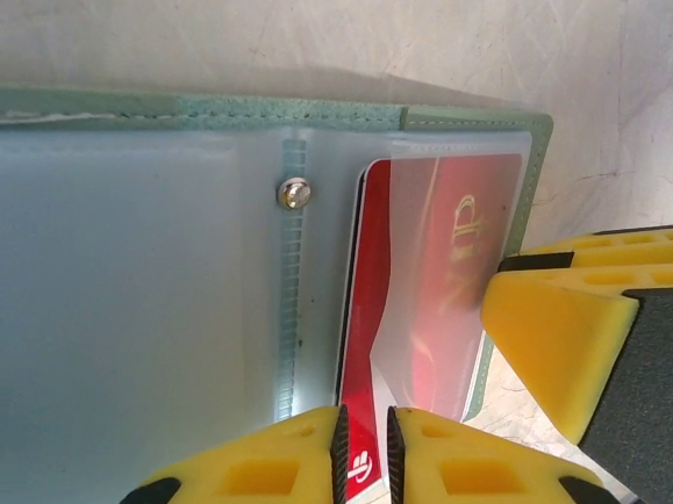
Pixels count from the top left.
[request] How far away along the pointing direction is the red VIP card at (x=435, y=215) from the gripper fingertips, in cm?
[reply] 3.1 centimeters
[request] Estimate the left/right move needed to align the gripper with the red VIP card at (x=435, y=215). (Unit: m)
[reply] right 0.015 meters
